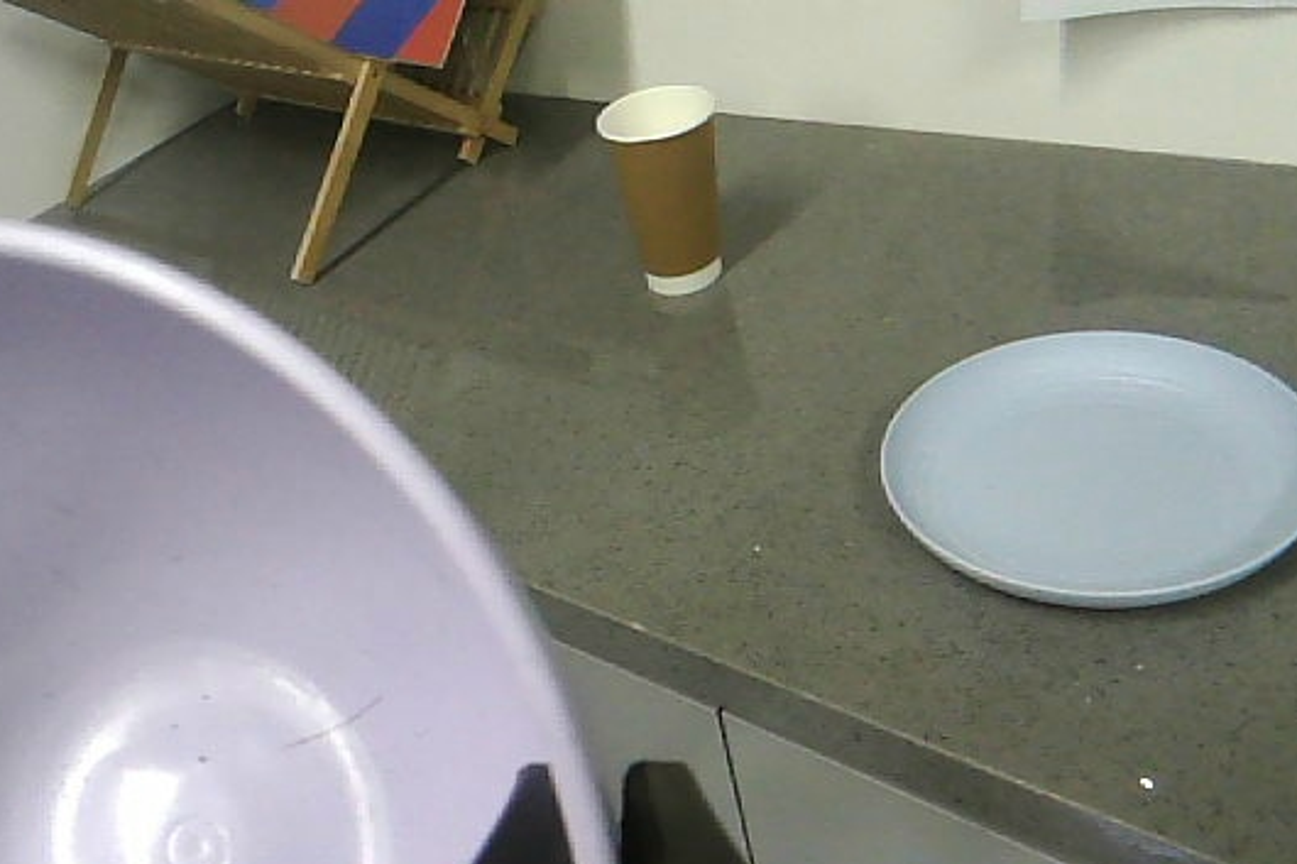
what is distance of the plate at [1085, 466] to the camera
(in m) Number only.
0.685
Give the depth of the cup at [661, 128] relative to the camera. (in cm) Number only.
91.4
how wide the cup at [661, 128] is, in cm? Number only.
6.8
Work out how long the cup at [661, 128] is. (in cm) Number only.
14.9
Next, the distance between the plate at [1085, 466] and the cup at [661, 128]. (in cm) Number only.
42.2
